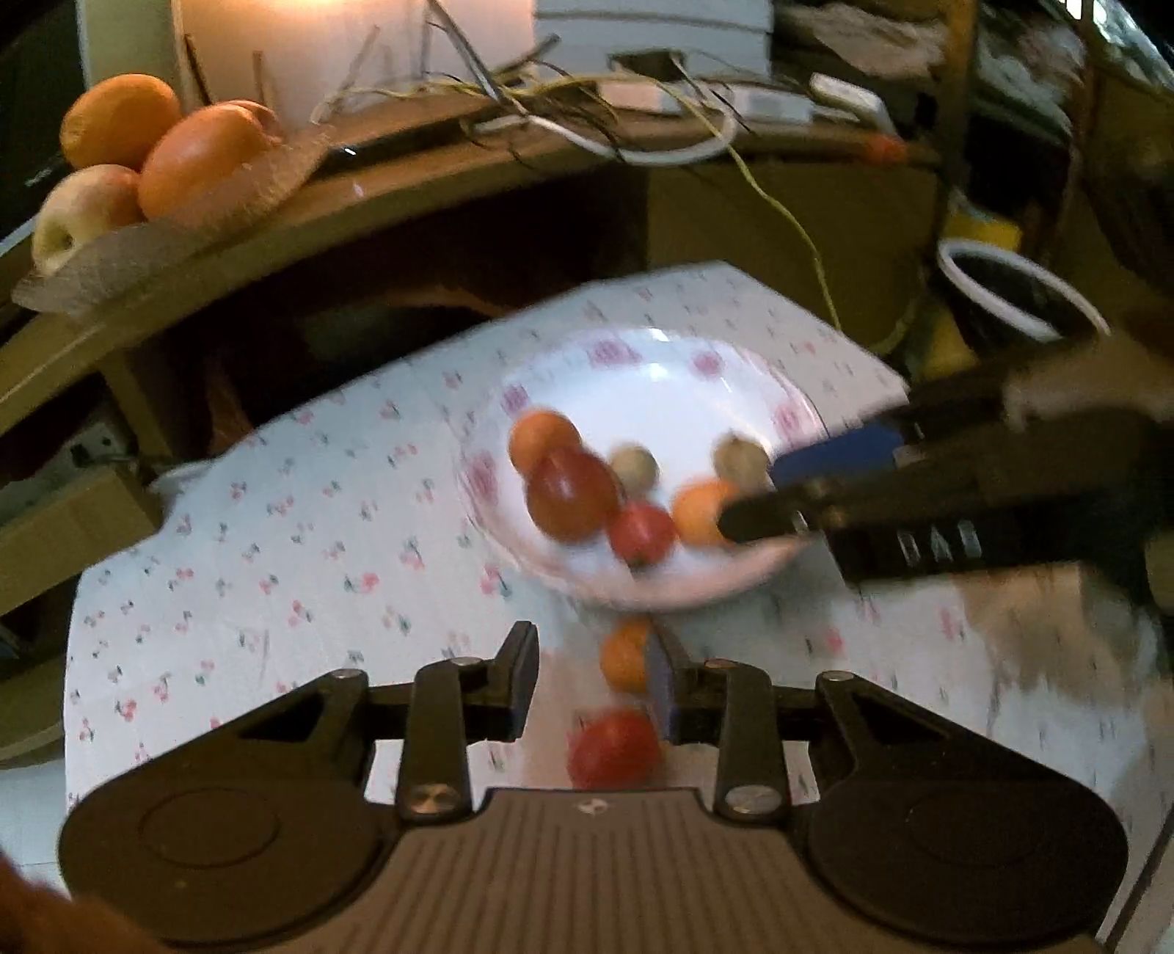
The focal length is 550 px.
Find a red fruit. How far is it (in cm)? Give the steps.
Pixel: (642, 534)
Opposite edges: (619, 558), (665, 511)
Size in pixels = √((665 - 619)² + (558 - 511)²) = 66 px
True size ≈ 2.8 cm
Depth = focal length × true size / size in pixels = 550 × 2.8 / 66 = 23.3 cm
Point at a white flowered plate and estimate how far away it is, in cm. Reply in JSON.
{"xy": [674, 395], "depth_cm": 31.0}
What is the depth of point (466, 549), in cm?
26.1
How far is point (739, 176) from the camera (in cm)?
38.5
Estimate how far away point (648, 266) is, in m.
0.424
